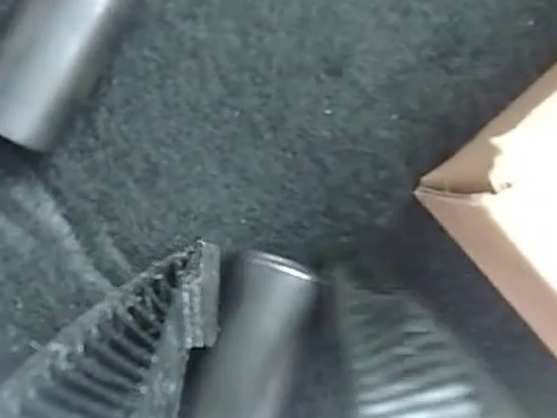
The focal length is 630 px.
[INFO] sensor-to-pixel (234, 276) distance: 5 inches
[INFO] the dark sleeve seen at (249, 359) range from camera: 4 inches
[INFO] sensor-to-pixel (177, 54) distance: 5 inches
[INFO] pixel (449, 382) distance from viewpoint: 4 inches
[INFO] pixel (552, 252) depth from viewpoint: 4 inches
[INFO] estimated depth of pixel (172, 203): 5 inches
